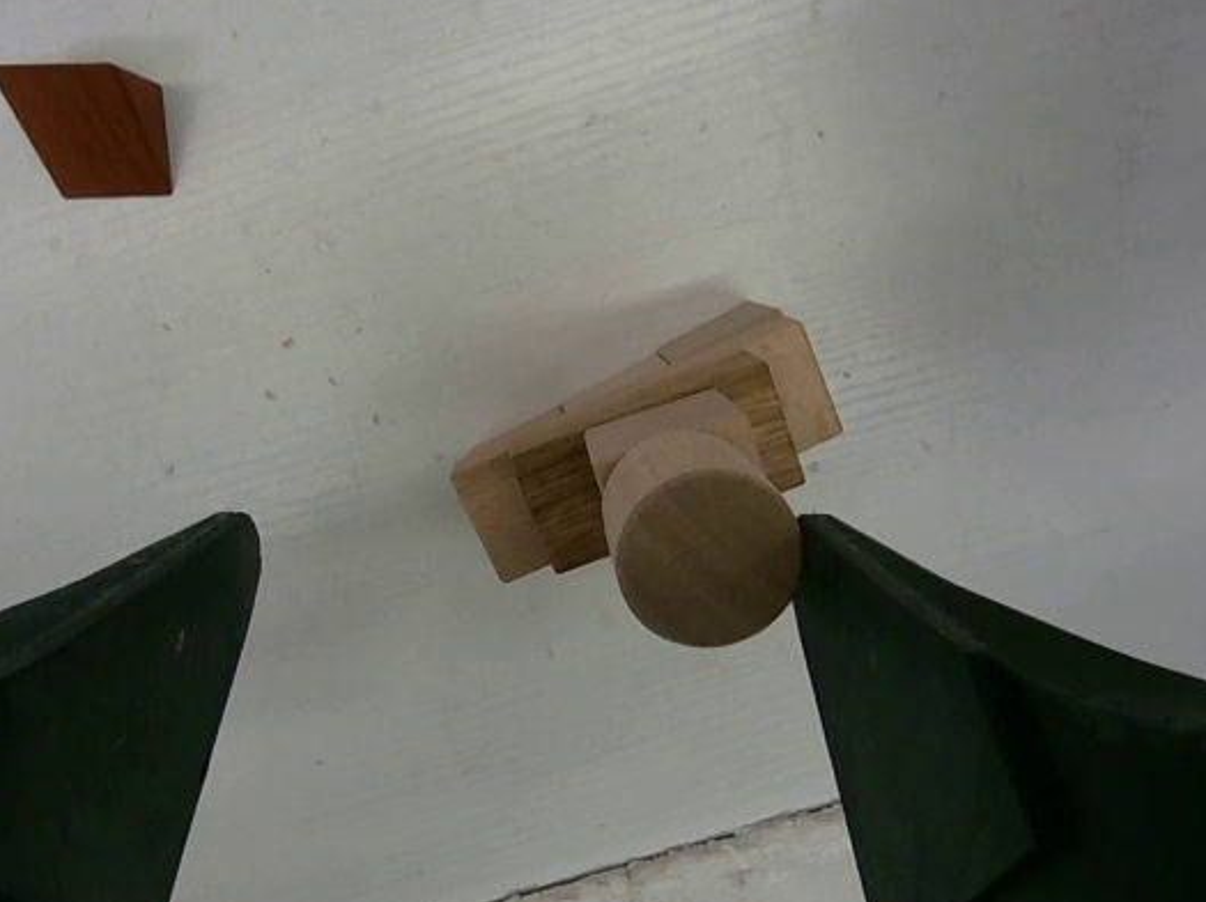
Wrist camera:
To get to the round wooden cylinder at (699,526) in this view, which way must the small dark reddish-brown wooden block at (93,118) slide, left or right? Answer: Right
In the wrist camera image, which vertical direction is the small dark reddish-brown wooden block at (93,118) from the round wooden cylinder at (699,526)? Reply with down or up. Answer: Up
versus the round wooden cylinder at (699,526), is the small dark reddish-brown wooden block at (93,118) farther or closer in camera depth? Answer: Farther
width of the round wooden cylinder at (699,526) less than 5 centimetres? Reply YES or NO. Answer: YES
